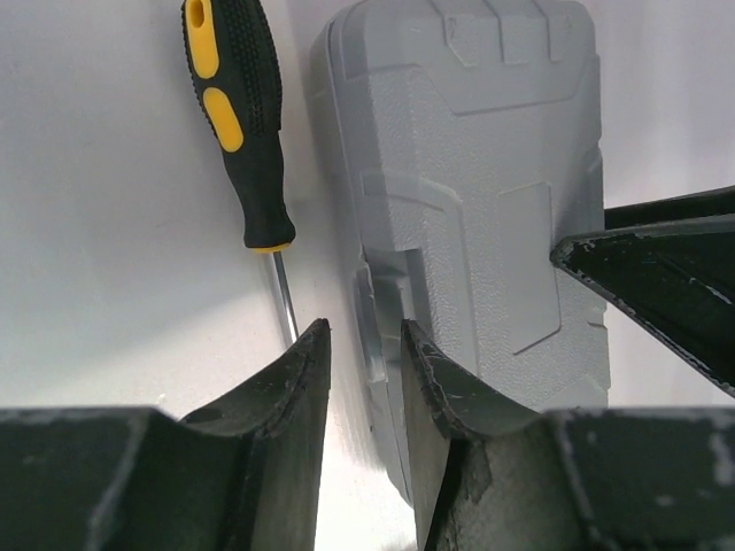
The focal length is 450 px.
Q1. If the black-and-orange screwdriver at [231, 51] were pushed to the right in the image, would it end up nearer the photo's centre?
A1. Yes.

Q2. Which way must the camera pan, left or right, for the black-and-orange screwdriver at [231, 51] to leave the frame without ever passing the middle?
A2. Right.

